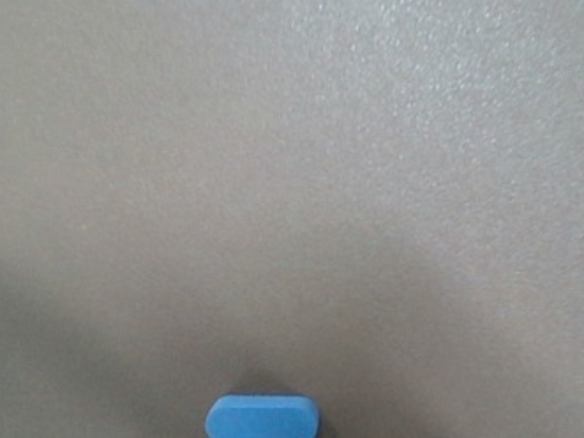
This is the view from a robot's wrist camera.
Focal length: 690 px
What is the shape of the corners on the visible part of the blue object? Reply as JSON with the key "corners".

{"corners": "rounded"}

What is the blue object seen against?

A plain greyish-brown surface

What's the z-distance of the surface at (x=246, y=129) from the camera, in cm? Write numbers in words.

fifteen centimetres

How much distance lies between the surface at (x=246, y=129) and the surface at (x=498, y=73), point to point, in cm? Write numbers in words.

five centimetres

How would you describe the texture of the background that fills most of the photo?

It has a fine, grainy texture with tiny shiny speckles where light hits it.

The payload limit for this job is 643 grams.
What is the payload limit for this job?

643 grams

